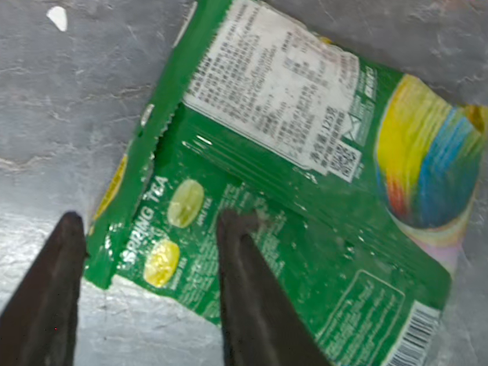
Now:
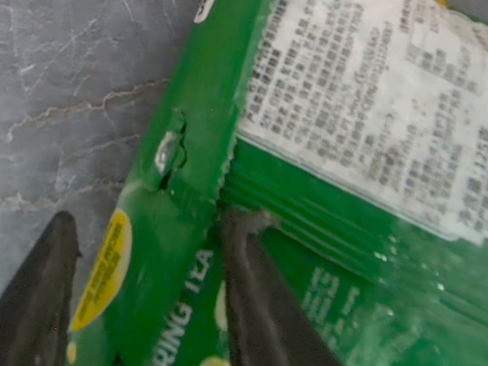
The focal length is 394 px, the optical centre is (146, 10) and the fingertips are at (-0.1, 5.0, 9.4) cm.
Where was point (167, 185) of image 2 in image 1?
[142, 133]
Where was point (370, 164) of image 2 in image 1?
[258, 121]
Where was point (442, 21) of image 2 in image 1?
[314, 47]
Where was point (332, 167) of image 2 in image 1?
[237, 122]
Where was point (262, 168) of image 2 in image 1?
[199, 123]
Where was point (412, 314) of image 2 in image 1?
[281, 212]
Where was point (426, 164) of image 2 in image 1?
[291, 124]
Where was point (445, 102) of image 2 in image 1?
[306, 91]
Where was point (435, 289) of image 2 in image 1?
[295, 198]
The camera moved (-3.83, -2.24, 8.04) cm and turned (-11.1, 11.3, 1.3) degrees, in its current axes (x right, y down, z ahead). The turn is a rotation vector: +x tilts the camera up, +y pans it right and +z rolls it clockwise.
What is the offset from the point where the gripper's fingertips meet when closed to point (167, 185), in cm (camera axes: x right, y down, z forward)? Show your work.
Match in image 1: (142, 133)
Lens distortion: small
Without the rotation = (142, 133) rotated by (11.1, -11.3, -1.3) degrees = (67, 55)
Disparity in y = 55 - 185 = -130 px
Pixels from centre = 55 - 10 = 45 px
Depth = (focal length * move down - pixels from centre * move ahead) / disparity = (394 * (-2.24) - 45 * 8.04) / (-130) = (-882.56 - 361.8) / (-130) = -1244.36 / (-130) = 9.6 cm
Right of the camera ~ 0.5 cm
Down from the camera ~ 4.0 cm
Offset = (right, down, depth) - fingertips = (0.5, 4.0, 9.6) - (-0.1, 5.0, 9.4) = (0.6, -1.0, 0.2) cm
Between the fingers? maybe
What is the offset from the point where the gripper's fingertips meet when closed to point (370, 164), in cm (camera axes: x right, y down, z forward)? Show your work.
Match in image 1: (258, 121)
Lens distortion: small
Without the rotation = (258, 121) rotated by (11.1, -11.3, -1.3) degrees = (176, 38)
Disparity in x = 176 - 370 = -194 px
Pixels from centre = 176 - 146 = 30 px
Depth = (focal length * move right - pixels from centre * move ahead) / disparity = (394 * (-3.83) - 30 * 8.04) / (-194) = (-1509.02 - 241.2) / (-194) = -1750.22 / (-194) = 9.0 cm
Right of the camera ~ 5.1 cm
Down from the camera ~ 3.3 cm
Offset = (right, down, depth) - fingertips = (5.1, 3.3, 9.0) - (-0.1, 5.0, 9.4) = (5.2, -1.7, -0.4) cm
Between the fingers? no
